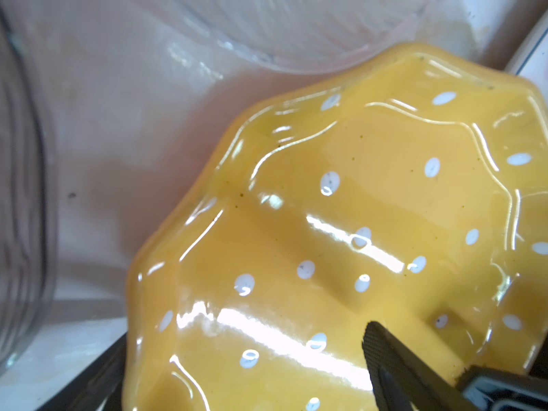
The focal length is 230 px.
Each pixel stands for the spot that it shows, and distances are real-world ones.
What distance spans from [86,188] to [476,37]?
16.7 centimetres

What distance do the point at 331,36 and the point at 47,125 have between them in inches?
3.41

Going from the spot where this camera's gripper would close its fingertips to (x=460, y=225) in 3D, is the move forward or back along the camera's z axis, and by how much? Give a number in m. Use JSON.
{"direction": "forward", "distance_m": 0.033}

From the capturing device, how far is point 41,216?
6.2 cm

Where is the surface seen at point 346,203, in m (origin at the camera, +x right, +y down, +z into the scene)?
(0.031, -0.001, 0.102)

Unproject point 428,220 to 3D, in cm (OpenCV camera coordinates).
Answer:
(7.6, 0.7, 12.0)

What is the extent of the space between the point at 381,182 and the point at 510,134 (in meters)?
0.058

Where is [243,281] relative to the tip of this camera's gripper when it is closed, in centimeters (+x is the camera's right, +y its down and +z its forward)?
(-0.5, -2.0, 0.0)

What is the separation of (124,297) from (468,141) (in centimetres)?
16.0

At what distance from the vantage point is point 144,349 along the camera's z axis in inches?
3.20

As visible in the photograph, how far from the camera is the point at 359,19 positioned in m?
0.080

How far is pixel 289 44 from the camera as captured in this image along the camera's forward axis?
0.073 meters

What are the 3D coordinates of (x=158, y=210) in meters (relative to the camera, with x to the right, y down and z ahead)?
(-0.041, 0.002, 0.079)

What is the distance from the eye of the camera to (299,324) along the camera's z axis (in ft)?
0.371

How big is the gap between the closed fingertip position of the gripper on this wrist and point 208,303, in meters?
0.023

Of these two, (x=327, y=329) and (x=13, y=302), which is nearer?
(x=13, y=302)

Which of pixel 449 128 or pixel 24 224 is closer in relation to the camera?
pixel 24 224

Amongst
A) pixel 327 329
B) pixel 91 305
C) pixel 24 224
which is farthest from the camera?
pixel 327 329

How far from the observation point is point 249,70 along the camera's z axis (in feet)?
0.232

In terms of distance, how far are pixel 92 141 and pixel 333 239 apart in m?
0.095

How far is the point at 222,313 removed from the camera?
9.5 centimetres

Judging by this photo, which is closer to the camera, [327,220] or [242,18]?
[242,18]

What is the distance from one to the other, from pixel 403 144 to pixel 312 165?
4.0 centimetres

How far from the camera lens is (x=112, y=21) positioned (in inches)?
1.97

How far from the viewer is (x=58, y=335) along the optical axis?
8.5 centimetres

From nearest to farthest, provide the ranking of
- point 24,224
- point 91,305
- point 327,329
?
point 24,224 < point 91,305 < point 327,329

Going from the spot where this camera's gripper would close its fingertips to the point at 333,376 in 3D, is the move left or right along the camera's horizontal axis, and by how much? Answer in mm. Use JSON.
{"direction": "right", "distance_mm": 40}
